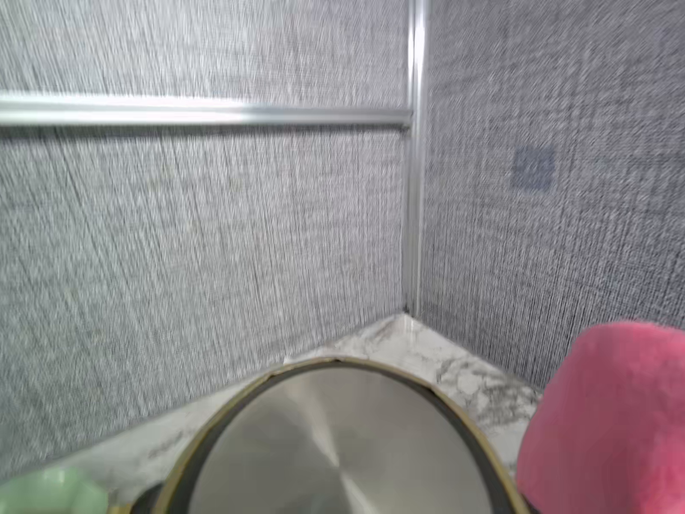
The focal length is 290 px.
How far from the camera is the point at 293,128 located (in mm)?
557

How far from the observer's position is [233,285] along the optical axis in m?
0.56

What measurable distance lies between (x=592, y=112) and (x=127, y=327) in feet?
2.63

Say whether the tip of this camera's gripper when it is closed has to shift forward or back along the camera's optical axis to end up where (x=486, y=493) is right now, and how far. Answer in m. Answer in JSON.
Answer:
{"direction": "back", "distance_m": 0.026}

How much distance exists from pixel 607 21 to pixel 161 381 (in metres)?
0.88

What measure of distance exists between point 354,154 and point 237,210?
0.916 feet

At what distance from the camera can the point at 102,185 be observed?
42.1 centimetres

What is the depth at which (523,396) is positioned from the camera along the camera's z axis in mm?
493

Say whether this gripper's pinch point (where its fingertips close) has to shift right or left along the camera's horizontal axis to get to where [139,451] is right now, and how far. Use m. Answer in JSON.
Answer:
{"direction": "left", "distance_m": 0.302}

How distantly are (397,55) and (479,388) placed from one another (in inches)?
25.86

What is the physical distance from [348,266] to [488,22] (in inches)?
20.27

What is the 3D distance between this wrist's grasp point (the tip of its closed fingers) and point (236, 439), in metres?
0.04

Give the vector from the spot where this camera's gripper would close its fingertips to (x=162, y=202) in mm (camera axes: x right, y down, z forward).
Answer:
(-298, -136, 375)

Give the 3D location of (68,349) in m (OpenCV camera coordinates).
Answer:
(-0.437, 0.138, 0.439)

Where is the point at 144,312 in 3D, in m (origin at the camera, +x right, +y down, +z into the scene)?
(-0.348, 0.091, 0.488)

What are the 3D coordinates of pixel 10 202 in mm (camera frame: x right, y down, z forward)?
(-446, -68, 371)

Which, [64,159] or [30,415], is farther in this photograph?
[30,415]

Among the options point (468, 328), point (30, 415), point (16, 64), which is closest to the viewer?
point (16, 64)

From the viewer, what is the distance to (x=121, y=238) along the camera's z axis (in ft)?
1.47

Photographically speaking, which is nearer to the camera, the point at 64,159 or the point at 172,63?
the point at 64,159

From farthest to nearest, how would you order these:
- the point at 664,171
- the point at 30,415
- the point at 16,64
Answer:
1. the point at 30,415
2. the point at 664,171
3. the point at 16,64

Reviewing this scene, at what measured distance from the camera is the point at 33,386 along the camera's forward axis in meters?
0.42

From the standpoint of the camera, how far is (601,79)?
0.42m

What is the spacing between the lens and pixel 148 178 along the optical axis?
1.479 ft

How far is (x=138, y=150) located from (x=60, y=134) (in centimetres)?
8.9

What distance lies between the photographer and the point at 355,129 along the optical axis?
628mm
